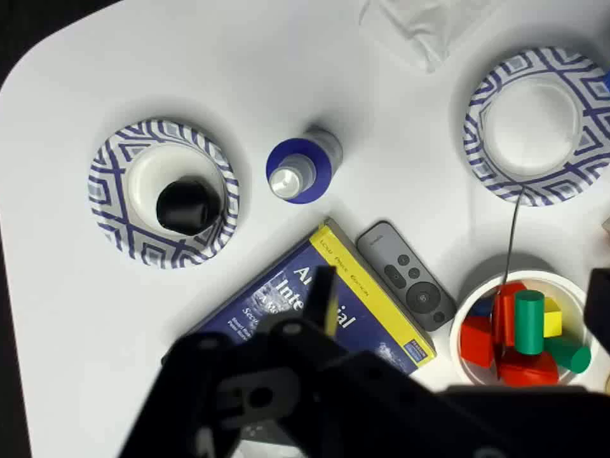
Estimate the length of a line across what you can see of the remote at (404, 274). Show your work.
Real span ~ 14.0 cm
Edge pixels: (368, 230), (444, 323)
Span in pixels = sqrt((444 - 368)**2 + (323 - 230)**2) = 120 px
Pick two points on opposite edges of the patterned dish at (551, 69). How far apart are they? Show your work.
Real span ~ 15.1 cm
Edge pixels: (515, 55), (562, 201)
Span in pixels = sqrt((562 - 515)**2 + (201 - 55)**2) = 153 px
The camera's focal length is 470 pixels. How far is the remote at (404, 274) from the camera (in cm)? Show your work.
Distance = focal length * real span / span in pixels = 470 * 14.0 / 120 = 54.8 cm
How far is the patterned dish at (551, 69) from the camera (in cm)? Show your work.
Distance = focal length * real span / span in pixels = 470 * 15.1 / 153 = 46.4 cm
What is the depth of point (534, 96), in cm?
47.1
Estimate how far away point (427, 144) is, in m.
0.49
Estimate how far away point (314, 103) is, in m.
0.48
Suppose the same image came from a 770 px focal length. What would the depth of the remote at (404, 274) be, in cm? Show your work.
Distance = focal length * real span / span in pixels = 770 * 14.0 / 120 = 89.8 cm
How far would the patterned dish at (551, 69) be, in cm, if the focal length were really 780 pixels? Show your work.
Distance = focal length * real span / span in pixels = 780 * 15.1 / 153 = 77.0 cm
